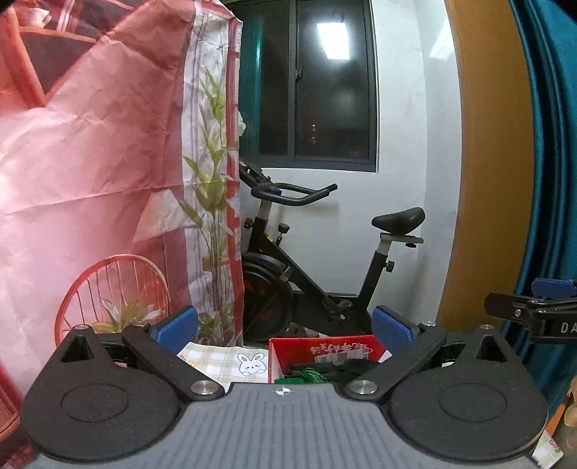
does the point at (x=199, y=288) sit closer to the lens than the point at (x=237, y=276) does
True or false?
True
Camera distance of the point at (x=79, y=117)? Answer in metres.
About 0.38 metres
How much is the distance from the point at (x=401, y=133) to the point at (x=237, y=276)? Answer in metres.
About 1.12 metres
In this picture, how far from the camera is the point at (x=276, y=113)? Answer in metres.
About 1.56 metres
